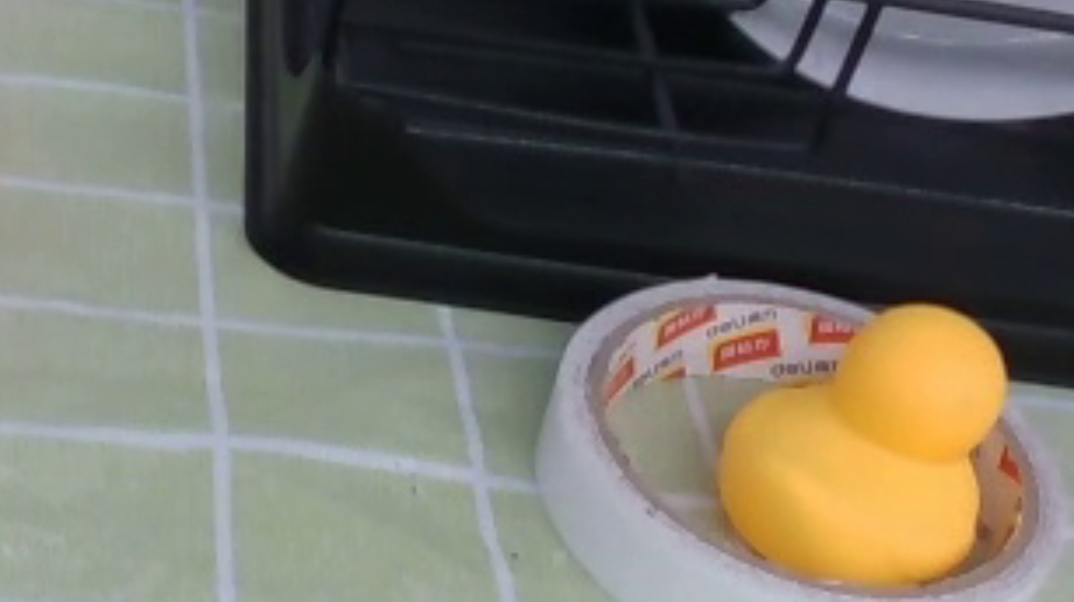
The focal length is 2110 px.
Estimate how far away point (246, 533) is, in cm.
38.7
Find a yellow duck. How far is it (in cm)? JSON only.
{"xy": [844, 477], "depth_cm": 39.0}
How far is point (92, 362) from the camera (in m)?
0.42
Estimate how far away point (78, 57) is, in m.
0.51
